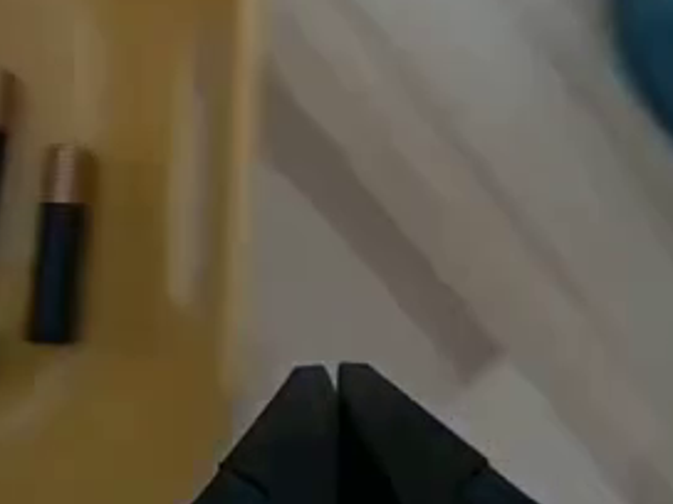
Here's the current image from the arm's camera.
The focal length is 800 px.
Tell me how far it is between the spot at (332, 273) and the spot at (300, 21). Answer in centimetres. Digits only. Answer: 6.3
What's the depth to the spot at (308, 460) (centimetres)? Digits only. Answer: 7.5
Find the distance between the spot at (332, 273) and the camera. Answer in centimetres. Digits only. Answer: 19.9
